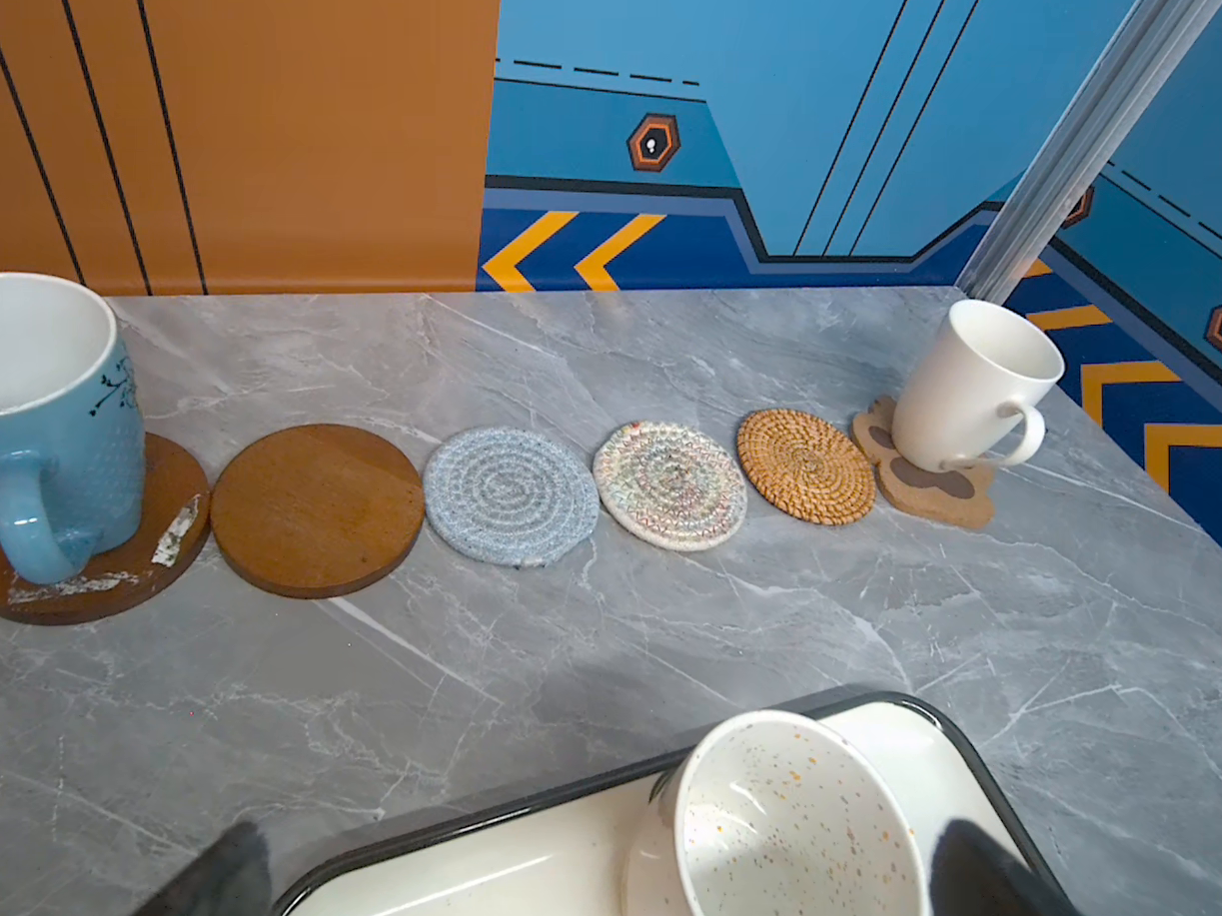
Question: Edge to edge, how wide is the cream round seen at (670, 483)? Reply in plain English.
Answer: 10.3 centimeters

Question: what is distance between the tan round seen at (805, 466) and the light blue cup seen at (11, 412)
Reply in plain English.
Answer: approx 43.9 centimeters

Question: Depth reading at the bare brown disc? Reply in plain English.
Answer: 37.0 centimeters or so.

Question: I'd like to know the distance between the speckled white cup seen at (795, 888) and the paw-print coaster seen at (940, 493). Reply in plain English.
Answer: I'd say 31.1 centimeters.

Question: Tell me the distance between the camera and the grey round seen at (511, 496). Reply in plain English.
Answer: About 41.1 centimeters from the camera.

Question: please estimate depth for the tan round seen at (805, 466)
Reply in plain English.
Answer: Maybe 49.3 centimeters.

